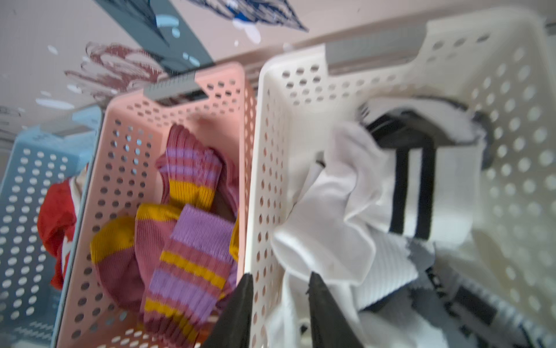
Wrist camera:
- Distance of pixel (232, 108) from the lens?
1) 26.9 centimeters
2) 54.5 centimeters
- 1) 26.9 centimeters
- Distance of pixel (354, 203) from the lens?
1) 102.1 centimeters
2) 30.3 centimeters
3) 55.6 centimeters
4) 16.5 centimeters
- 4) 16.5 centimeters
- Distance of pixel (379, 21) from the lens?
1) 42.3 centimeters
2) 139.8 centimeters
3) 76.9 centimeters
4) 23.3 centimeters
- 4) 23.3 centimeters
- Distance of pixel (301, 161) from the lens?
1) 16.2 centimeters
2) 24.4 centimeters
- 2) 24.4 centimeters
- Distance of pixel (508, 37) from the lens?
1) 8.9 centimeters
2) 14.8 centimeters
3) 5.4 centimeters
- 2) 14.8 centimeters
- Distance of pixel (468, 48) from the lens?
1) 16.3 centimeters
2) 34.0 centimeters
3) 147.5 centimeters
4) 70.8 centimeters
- 1) 16.3 centimeters
